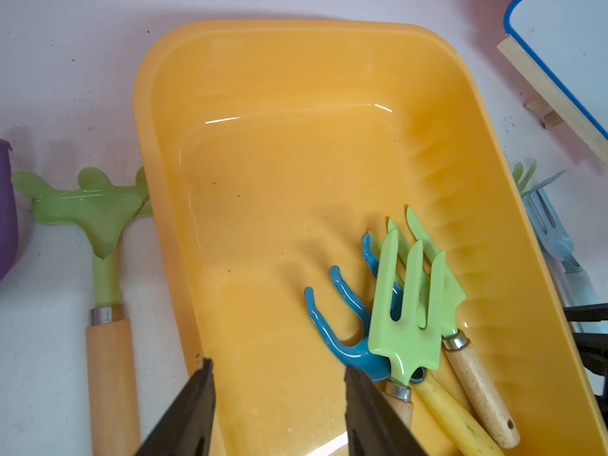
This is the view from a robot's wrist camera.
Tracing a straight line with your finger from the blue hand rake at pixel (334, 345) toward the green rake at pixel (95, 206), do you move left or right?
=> left
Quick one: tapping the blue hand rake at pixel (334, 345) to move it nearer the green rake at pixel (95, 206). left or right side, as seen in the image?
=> right
